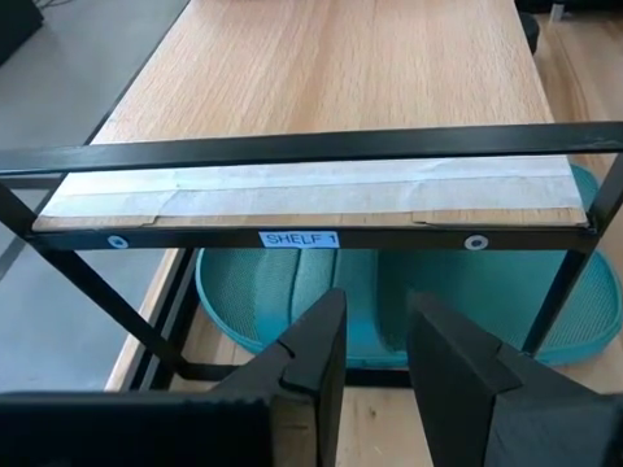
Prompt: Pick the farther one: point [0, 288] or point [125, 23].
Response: Point [125, 23].

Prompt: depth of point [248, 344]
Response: 0.26 m.

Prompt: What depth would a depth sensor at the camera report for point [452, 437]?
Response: 0.07 m.

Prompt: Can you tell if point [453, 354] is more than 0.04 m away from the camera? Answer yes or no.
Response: Yes.

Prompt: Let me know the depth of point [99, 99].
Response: 2.30 m.

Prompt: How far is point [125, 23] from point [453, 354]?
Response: 3.35 m.

